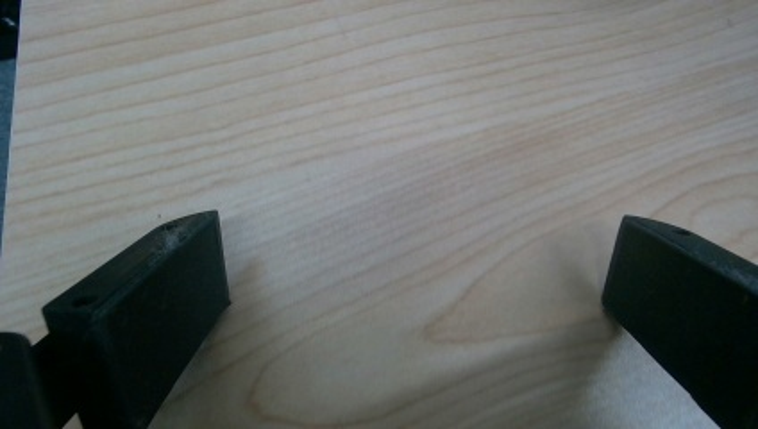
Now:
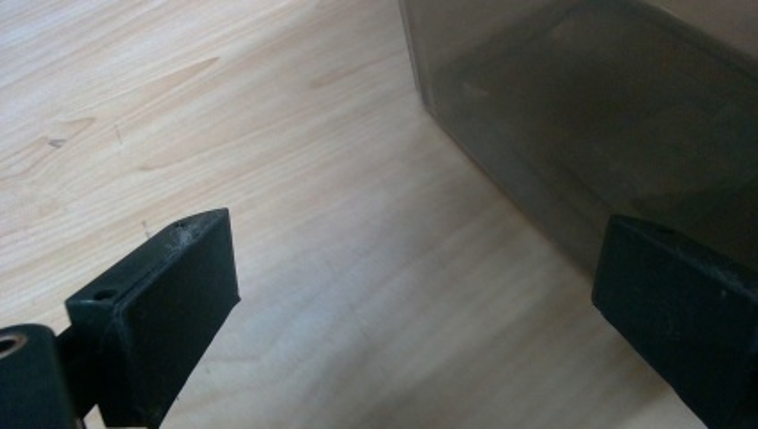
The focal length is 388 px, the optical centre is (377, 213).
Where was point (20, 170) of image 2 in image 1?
out of view
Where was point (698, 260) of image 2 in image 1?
on the gripper
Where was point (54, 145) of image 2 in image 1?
out of view
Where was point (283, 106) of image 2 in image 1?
out of view
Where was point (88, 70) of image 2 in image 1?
out of view
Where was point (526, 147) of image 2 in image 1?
out of view
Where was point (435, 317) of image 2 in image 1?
out of view
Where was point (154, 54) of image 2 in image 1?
out of view
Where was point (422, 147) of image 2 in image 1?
out of view
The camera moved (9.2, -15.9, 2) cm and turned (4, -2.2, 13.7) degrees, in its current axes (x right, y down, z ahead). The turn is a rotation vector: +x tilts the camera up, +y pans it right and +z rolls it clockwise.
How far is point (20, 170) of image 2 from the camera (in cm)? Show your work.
Match in image 1: out of view, so can't triangulate
Estimated depth: about 19.4 cm
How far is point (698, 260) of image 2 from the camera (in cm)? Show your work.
Match in image 1: it moves with the camera, so can't triangulate
Estimated depth: about 6.6 cm
